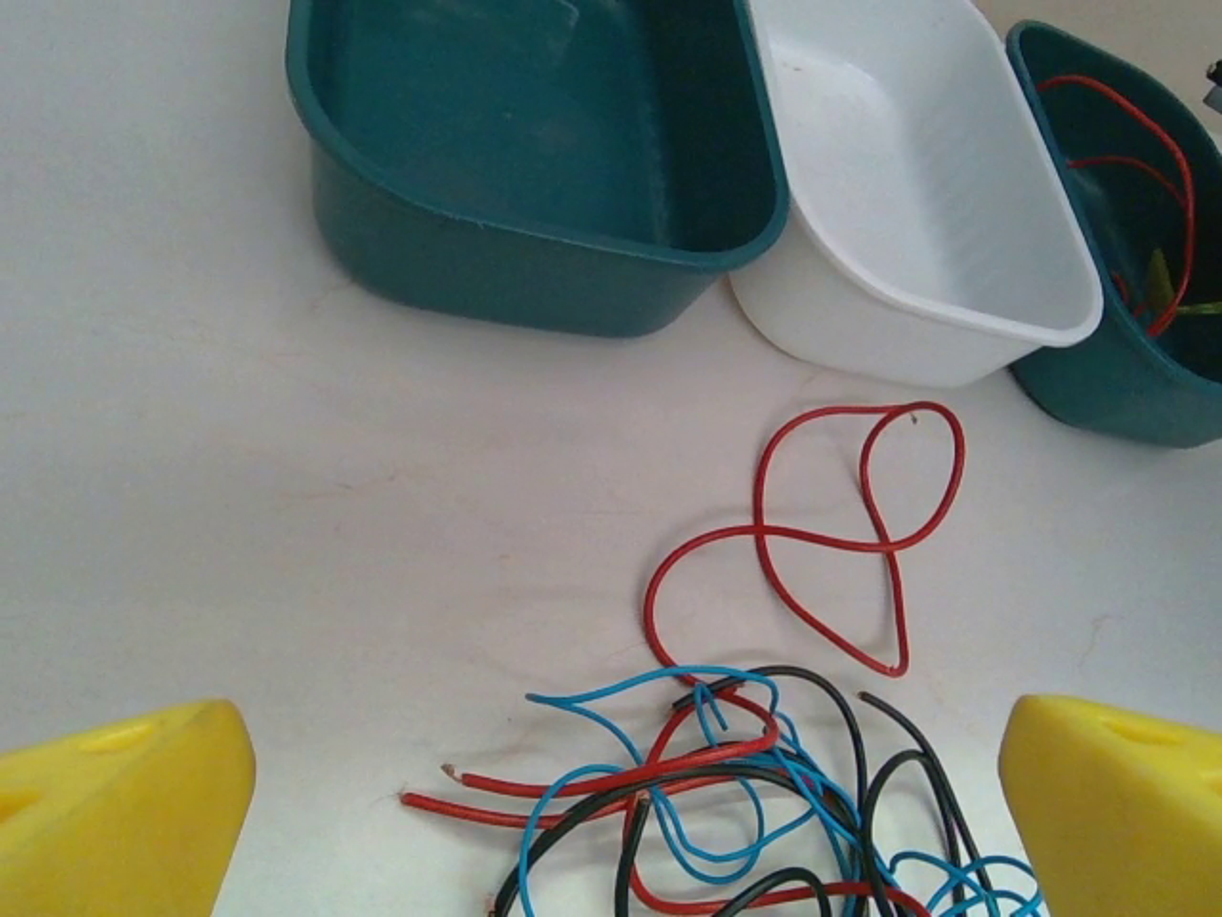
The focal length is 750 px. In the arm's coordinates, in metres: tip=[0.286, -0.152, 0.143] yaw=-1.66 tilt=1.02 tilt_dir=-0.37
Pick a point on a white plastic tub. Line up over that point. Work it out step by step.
White plastic tub: at (930, 258)
Where the gripper would land: (426, 808)
Error right in the image ≈ 0.229 m
Error up in the image ≈ 0.265 m
Image right, in the arm's axes = (cos(yaw), sin(yaw)) = (cos(-1.66), sin(-1.66)) = (-0.089, -0.996)
Image up, in the arm's axes = (-sin(yaw), cos(yaw)) = (0.996, -0.089)
Move = error right * image right + error up * image up = 0.229 * (-0.089, -0.996) + 0.265 * (0.996, -0.089) = (0.244, -0.252) m
Goal = tip + move = (0.286, -0.152) + (0.244, -0.252) = (0.530, -0.404) m
Distance to move = sqrt(0.244^2 + (-0.252)^2) = 0.351 m
Lined up before moving (within 0.02 m)? 0.351 >= 0.02, so no
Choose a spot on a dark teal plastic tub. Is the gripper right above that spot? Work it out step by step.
Dark teal plastic tub: at (545, 163)
Where the gripper would land: (426, 808)
Error right in the image ≈ 0.019 m
Error up in the image ≈ 0.246 m
Image right, in the arm's axes = (cos(yaw), sin(yaw)) = (cos(-1.66), sin(-1.66)) = (-0.089, -0.996)
Image up, in the arm's axes = (-sin(yaw), cos(yaw)) = (0.996, -0.089)
Move = error right * image right + error up * image up = 0.019 * (-0.089, -0.996) + 0.246 * (0.996, -0.089) = (0.243, -0.041) m
Goal = tip + move = (0.286, -0.152) + (0.243, -0.041) = (0.529, -0.193) m
Distance to move = sqrt(0.243^2 + (-0.041)^2) = 0.246 m
Lined up (within 0.02 m)? 0.246 >= 0.02, so no
